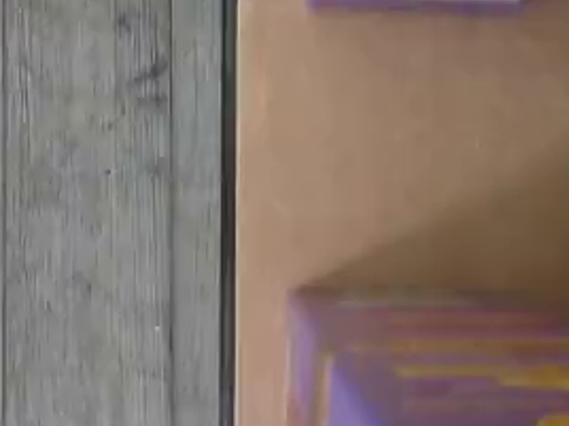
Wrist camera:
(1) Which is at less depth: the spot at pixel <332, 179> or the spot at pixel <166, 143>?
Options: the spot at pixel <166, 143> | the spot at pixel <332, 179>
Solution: the spot at pixel <332, 179>
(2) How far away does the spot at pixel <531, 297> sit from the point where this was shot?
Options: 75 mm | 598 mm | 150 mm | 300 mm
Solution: 300 mm
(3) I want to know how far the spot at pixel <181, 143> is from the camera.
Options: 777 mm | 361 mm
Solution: 361 mm
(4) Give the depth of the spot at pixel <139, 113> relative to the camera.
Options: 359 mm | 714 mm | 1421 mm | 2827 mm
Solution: 359 mm
